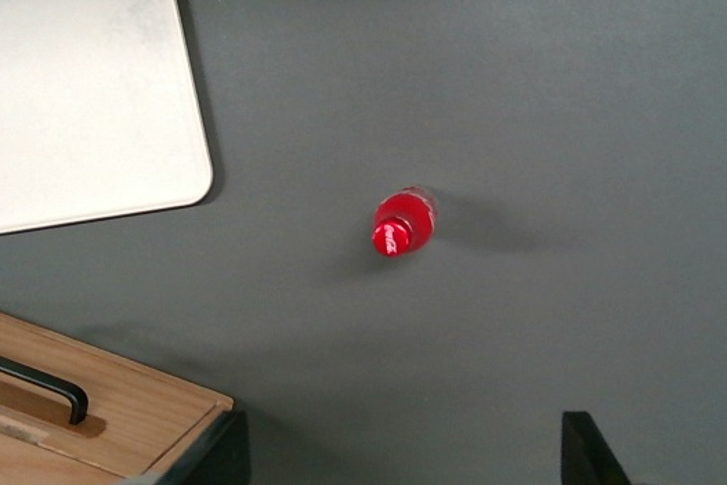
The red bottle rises 180 mm from the table.
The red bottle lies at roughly 406 mm from the camera.
